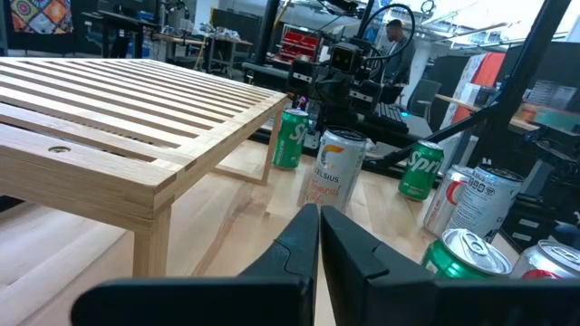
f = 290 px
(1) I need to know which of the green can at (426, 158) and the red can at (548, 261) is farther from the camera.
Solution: green can
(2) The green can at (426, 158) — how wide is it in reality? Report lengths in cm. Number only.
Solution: 6.2
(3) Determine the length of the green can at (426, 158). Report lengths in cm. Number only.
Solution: 12.4
